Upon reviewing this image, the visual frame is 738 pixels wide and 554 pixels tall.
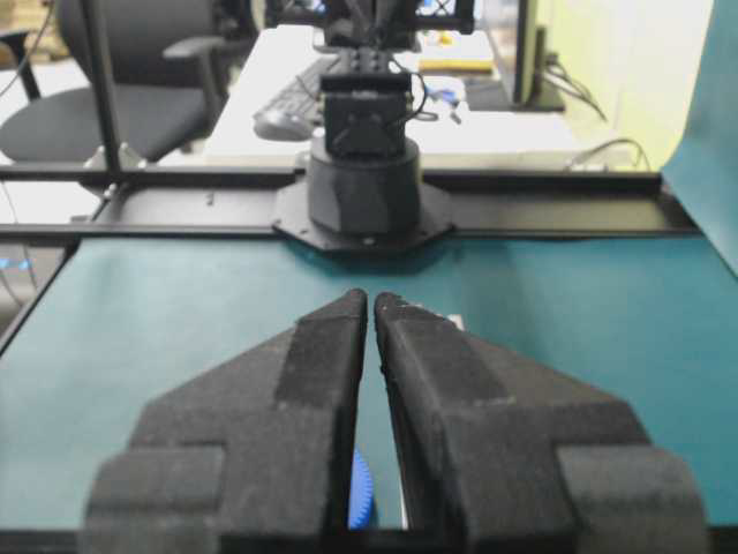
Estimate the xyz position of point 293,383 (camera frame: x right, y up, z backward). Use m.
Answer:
(-0.010, -0.013, -0.100)

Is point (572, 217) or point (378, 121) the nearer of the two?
point (378, 121)

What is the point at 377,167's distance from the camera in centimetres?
75.2

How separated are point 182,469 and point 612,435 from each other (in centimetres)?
4.7

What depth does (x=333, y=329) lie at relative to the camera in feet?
0.413

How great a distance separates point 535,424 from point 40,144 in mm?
2020

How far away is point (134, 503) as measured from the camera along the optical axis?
7.7cm

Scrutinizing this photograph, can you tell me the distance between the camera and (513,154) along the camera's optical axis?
107.8 cm

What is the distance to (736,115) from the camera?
0.764m

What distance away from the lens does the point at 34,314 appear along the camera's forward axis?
700 mm

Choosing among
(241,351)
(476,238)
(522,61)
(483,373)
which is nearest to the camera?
(483,373)

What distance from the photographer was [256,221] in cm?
86.9

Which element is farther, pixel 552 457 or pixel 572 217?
pixel 572 217

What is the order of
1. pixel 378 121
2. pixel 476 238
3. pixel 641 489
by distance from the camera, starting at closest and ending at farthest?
1. pixel 641 489
2. pixel 378 121
3. pixel 476 238

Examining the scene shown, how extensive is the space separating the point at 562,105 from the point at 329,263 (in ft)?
2.200

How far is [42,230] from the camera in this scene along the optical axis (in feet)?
2.703

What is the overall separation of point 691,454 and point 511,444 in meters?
0.530

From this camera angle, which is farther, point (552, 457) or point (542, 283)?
point (542, 283)

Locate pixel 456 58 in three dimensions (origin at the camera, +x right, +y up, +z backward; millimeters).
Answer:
(181, 454, -1482)

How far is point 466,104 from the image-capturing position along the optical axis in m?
1.279

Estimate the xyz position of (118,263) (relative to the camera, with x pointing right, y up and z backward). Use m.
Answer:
(-0.258, 0.026, -0.785)

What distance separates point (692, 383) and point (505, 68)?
82.4cm

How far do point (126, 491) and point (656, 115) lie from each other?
3.657ft
